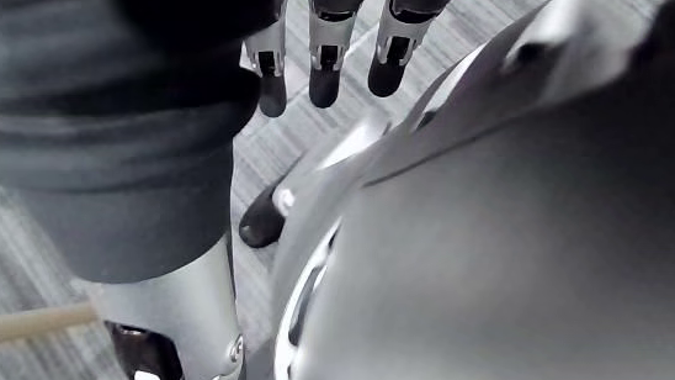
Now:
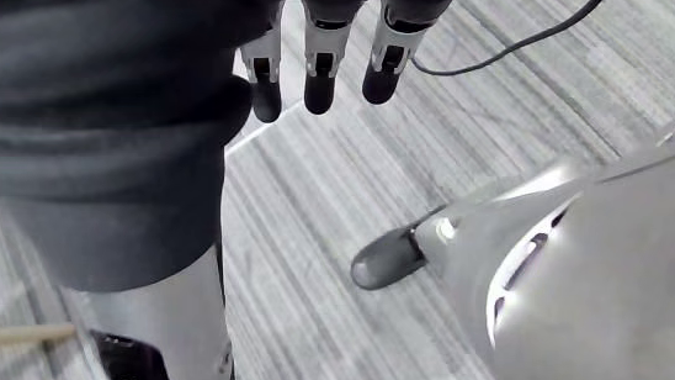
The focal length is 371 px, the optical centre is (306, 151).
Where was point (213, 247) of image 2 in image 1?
on the gripper
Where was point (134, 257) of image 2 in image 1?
on the gripper
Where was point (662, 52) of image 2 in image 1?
out of view
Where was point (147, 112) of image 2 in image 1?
on the gripper
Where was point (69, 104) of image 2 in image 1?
on the gripper
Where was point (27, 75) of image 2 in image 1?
on the gripper
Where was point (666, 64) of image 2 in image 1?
out of view
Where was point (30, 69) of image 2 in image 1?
on the gripper
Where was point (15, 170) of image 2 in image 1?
on the gripper
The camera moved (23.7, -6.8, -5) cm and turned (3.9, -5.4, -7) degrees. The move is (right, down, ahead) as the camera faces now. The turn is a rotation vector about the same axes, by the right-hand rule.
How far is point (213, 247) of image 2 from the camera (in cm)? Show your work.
Match in image 1: it moves with the camera, so can't triangulate
Depth ≈ 7.4 cm
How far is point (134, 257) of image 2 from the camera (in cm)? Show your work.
Match in image 1: it moves with the camera, so can't triangulate
Depth ≈ 6.1 cm
